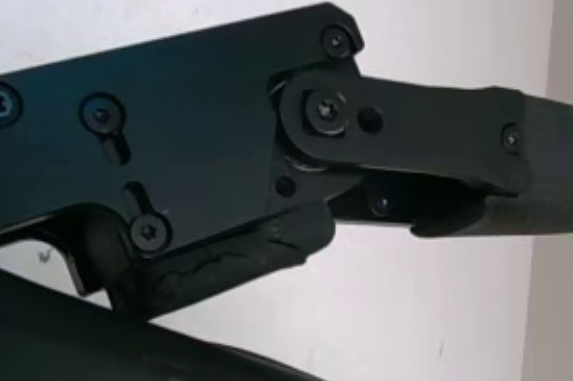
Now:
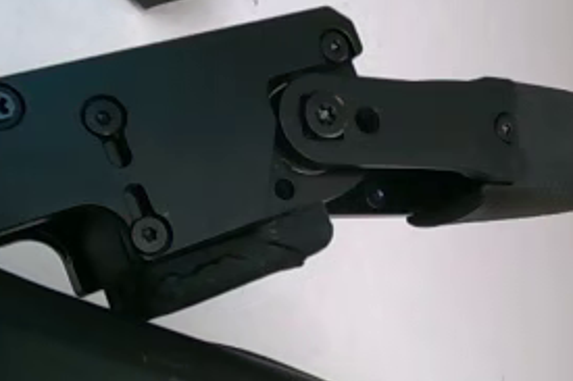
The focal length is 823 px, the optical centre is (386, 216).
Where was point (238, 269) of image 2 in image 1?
on the gripper
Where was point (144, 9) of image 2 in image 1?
out of view
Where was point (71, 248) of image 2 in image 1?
on the gripper
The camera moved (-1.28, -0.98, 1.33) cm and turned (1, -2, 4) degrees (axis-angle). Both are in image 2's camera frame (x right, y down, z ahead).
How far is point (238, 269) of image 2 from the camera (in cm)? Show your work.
Match in image 1: it moves with the camera, so can't triangulate
Depth by eye ≈ 8.9 cm
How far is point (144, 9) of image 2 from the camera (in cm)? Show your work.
Match in image 1: out of view, so can't triangulate
Depth by eye ≈ 25.5 cm
